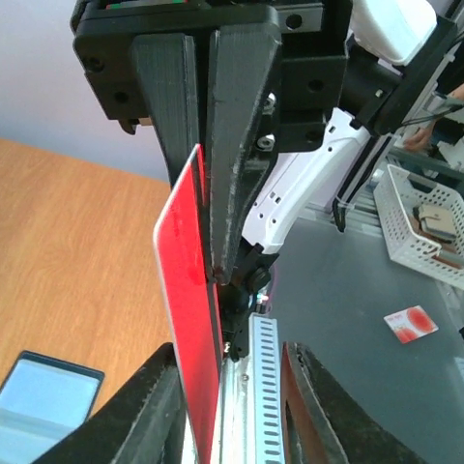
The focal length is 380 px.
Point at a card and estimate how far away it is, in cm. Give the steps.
Position in the image: (411, 324)
Edges: (405, 310), (417, 338)
Size in pixels = sqrt((417 - 405)^2 + (338 - 310)^2) = 30 px
Actual size: about 5.5 cm
Depth = focal length * actual size / size in pixels = 380 * 5.5 / 30 = 69.7 cm
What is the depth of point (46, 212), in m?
0.625
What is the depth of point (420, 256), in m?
0.768
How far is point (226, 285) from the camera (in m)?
0.547
